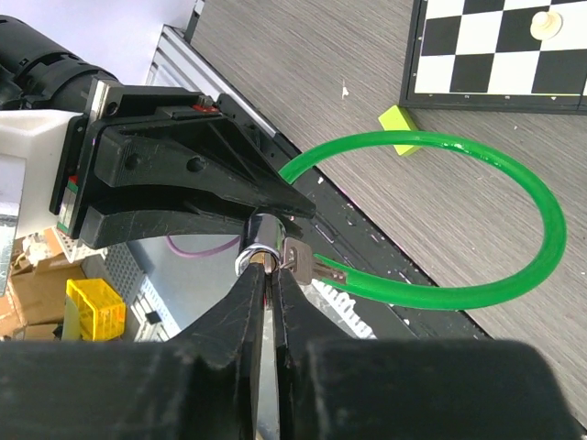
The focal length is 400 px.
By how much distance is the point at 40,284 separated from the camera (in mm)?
2838

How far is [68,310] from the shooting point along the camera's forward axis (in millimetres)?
2632

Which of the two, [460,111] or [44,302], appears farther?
[44,302]

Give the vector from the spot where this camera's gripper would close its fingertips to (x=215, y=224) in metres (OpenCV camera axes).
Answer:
(-0.033, -0.015, 0.064)

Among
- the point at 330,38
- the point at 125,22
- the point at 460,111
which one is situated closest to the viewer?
the point at 460,111

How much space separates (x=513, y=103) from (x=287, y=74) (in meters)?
0.293

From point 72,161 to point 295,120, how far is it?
1.342 feet

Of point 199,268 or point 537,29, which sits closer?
point 537,29

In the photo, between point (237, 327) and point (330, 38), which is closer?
point (237, 327)

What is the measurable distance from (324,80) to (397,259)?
24.4cm

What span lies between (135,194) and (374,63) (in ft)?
1.198

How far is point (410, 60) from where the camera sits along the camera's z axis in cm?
41.6

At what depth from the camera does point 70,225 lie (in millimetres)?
175

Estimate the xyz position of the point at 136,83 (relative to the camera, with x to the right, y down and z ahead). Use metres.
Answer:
(-0.305, -0.264, 0.753)

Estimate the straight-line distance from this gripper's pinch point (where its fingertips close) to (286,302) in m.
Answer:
0.052

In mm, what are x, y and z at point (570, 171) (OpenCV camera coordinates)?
(245, -43, 360)

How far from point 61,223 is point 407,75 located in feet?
1.195

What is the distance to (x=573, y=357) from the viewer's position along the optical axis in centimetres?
37.5

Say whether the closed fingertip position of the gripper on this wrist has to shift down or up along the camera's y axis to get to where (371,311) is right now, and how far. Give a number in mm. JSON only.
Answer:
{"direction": "down", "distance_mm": 98}

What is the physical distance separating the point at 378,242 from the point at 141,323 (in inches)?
24.65

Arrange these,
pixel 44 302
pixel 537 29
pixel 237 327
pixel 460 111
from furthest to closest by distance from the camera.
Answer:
pixel 44 302 → pixel 460 111 → pixel 537 29 → pixel 237 327

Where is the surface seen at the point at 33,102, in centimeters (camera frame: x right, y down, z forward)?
(-13.0, -5.9, 19.1)

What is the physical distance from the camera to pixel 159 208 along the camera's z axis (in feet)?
0.628

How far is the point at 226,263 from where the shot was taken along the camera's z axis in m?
0.675

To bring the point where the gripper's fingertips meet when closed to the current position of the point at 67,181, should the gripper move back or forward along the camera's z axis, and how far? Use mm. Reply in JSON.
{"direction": "forward", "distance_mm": 23}

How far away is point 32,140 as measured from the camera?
147mm

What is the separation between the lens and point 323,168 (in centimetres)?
52.8
